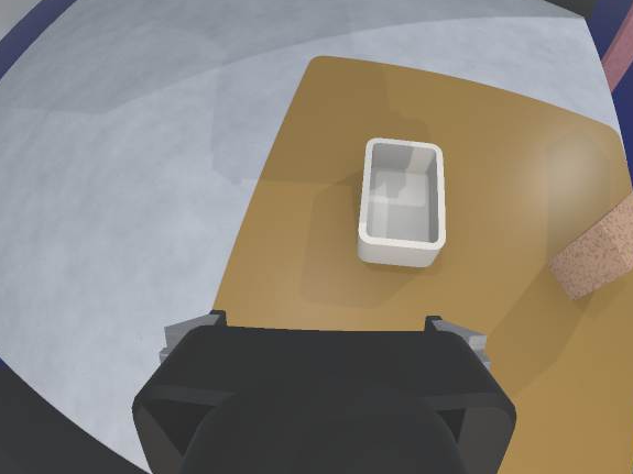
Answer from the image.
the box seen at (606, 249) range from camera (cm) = 19.9
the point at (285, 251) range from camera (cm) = 30.0
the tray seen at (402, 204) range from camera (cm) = 30.7
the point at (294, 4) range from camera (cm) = 46.8
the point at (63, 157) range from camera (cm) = 38.1
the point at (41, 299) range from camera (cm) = 30.1
